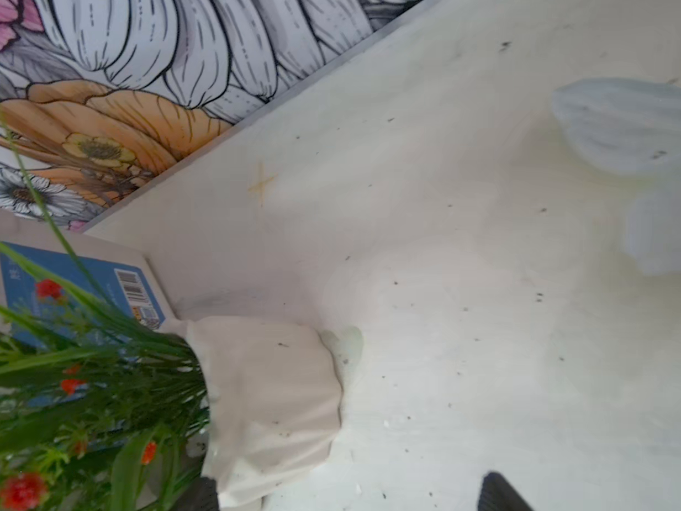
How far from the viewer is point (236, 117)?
35.7 cm

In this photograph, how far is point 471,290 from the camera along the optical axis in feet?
0.60

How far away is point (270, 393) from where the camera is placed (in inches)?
7.04

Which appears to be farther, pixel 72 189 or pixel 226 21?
pixel 72 189

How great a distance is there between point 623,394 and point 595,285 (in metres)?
0.04

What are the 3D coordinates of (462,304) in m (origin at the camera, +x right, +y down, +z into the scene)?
(0.062, 0.024, 0.186)

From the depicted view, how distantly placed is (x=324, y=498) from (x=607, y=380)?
0.536ft

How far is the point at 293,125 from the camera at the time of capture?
282mm

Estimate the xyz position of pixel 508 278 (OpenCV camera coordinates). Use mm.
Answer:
(80, 11, 175)

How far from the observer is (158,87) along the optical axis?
1.031ft

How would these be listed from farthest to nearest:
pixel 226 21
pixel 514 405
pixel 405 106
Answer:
pixel 226 21, pixel 405 106, pixel 514 405

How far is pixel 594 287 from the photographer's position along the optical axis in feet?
0.50

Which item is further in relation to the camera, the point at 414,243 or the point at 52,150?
the point at 52,150

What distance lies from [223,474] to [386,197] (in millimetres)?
158

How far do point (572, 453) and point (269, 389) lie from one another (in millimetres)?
134

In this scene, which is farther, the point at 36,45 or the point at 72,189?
the point at 72,189

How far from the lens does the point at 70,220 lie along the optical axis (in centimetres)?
53.5

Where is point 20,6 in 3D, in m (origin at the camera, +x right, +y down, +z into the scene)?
(-0.202, -0.146, 0.245)

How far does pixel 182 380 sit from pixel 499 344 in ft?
0.48

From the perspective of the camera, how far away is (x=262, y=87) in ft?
1.05

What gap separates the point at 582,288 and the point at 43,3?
1.126ft

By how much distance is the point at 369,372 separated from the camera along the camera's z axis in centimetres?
21.2

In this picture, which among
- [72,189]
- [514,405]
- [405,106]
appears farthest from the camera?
[72,189]
